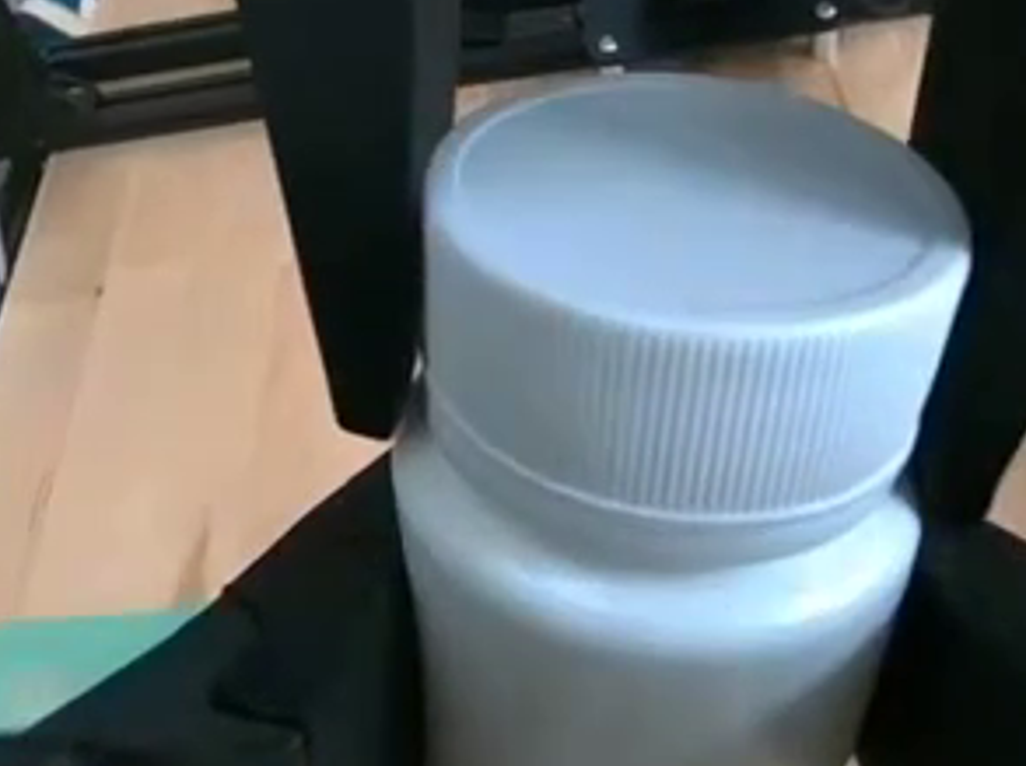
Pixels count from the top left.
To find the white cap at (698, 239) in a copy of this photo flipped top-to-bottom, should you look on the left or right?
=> Right
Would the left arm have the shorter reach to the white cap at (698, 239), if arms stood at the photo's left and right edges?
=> No
